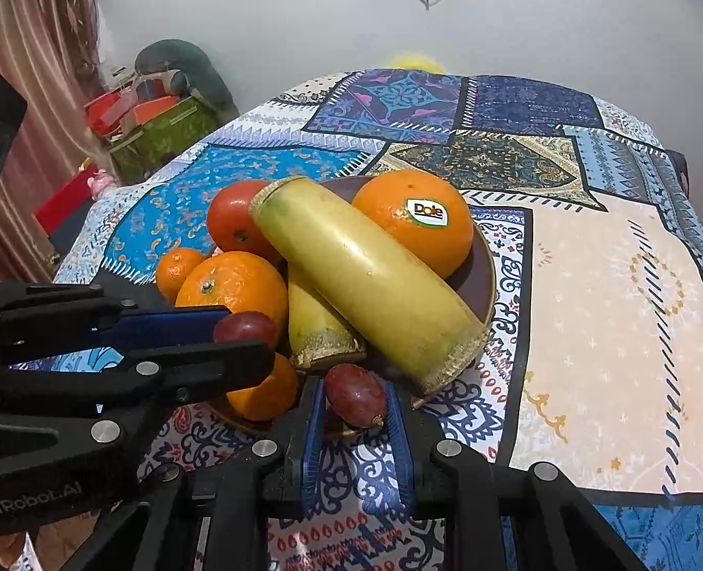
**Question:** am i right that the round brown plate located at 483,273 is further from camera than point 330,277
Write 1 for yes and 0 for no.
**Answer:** 1

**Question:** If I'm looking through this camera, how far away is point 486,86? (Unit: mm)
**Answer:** Looks like 423 millimetres.

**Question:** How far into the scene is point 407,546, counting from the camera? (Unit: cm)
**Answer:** Depth: 9.4 centimetres.

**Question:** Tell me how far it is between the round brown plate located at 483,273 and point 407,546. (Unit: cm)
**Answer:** roughly 13.5 centimetres

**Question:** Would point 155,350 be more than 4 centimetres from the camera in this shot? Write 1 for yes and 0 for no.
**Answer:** 1

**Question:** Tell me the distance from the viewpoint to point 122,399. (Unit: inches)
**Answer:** It's 2.3 inches away.

